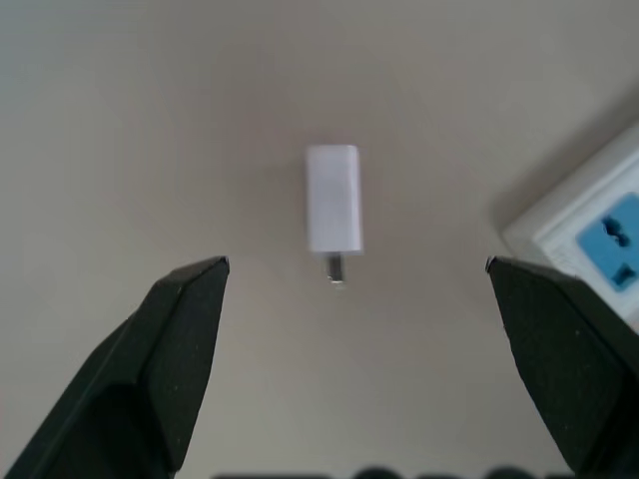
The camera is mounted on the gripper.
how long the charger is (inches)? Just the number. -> 2.7
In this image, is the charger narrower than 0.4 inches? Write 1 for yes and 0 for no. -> 0
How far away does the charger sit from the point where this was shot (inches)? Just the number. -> 7.0
